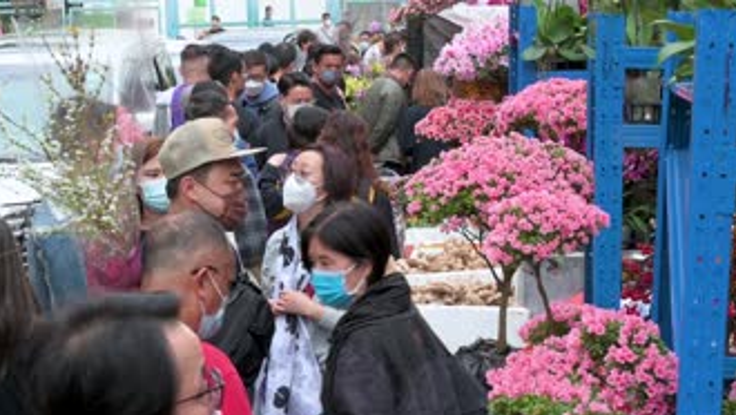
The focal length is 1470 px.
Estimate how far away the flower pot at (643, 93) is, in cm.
649.6
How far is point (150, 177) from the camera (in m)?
5.441
